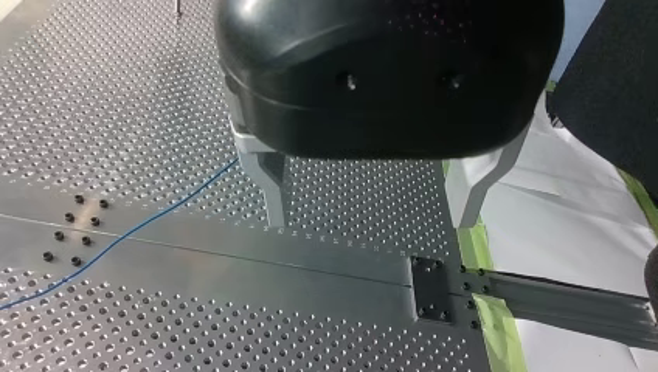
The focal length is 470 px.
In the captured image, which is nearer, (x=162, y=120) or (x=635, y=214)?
(x=162, y=120)

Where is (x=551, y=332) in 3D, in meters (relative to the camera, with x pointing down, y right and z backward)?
(0.183, 0.301, -0.657)

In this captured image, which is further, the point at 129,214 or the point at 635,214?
the point at 635,214

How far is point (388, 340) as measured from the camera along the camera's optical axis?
1.905 ft

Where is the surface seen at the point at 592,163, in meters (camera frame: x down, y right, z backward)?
(-0.079, 0.546, -1.005)

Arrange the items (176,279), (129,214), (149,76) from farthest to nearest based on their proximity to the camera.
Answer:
(149,76)
(129,214)
(176,279)

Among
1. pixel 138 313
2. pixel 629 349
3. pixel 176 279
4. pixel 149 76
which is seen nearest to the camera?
pixel 138 313

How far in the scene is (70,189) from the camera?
0.61 metres

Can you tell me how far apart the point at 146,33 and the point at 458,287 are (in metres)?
0.71

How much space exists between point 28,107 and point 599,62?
3.530 feet

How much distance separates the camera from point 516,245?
760 mm

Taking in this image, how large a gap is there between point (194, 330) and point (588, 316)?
556mm

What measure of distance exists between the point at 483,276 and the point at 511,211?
177 millimetres

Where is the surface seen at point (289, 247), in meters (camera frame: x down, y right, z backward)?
(0.063, -0.061, -0.635)

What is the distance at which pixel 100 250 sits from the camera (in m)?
0.56

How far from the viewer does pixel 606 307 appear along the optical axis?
71.7 centimetres

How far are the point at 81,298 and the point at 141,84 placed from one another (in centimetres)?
40.0

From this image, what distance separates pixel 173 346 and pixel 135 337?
0.04 metres

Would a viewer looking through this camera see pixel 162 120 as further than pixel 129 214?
Yes

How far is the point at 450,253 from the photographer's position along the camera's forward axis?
0.71m

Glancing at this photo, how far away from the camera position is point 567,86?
110.9cm

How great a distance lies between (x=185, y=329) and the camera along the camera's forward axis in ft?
1.72

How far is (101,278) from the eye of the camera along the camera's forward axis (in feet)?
1.76
